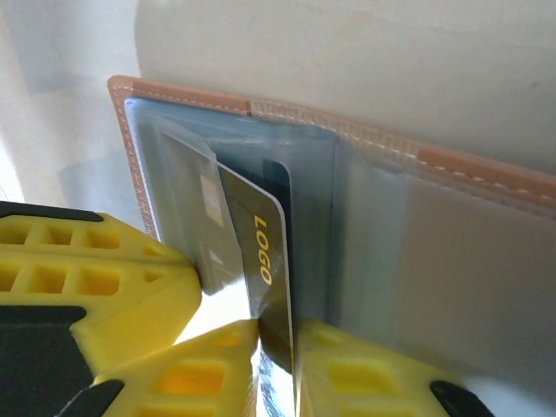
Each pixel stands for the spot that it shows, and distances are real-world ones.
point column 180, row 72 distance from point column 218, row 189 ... 4.2cm.
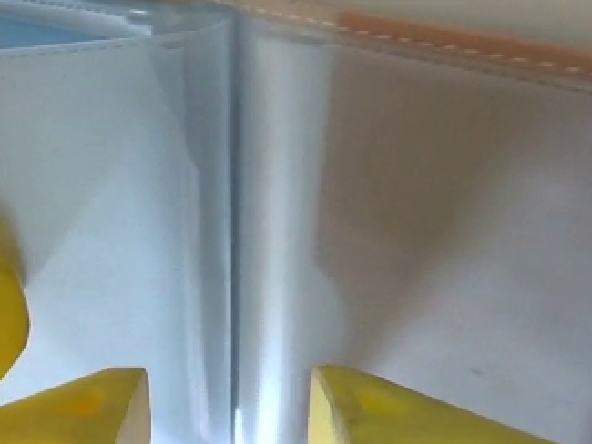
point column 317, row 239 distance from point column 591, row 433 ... 4.8cm.
